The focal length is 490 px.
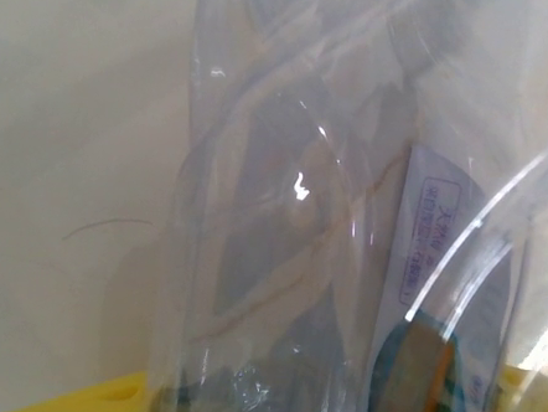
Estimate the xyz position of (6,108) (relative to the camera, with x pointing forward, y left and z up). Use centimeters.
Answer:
(8.8, 4.6, 1.7)

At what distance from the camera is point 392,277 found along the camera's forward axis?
8.6cm

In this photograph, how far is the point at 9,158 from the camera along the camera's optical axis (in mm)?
89

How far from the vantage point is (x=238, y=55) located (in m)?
0.084

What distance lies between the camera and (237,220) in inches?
3.47

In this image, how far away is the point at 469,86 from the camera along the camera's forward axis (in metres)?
0.083

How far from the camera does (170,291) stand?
0.091 m

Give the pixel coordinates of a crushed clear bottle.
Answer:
[406,220]

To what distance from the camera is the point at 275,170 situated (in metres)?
0.087

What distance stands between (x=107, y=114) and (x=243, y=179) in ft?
0.087

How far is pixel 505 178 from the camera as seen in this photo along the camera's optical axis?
8.5 centimetres

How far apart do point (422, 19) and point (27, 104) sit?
2.77 inches

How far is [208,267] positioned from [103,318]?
0.023 metres

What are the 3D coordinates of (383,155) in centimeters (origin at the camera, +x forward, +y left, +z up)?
(8.5, -1.9, 0.9)
